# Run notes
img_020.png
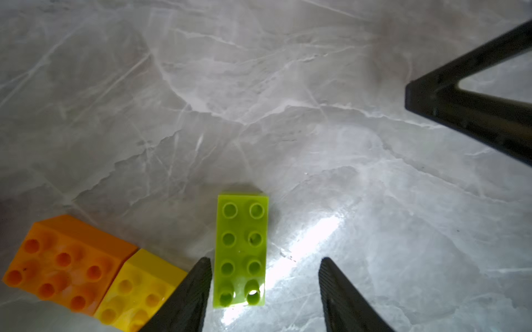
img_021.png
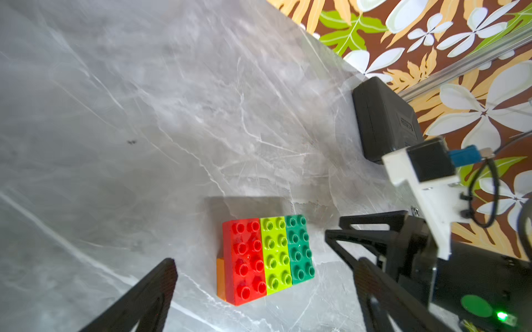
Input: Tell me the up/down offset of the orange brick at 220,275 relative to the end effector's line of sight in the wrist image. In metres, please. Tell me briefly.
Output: That's 0.081 metres down, gripper frame.
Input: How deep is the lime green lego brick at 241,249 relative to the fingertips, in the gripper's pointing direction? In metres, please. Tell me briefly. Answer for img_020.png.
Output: Roughly 0.016 metres.
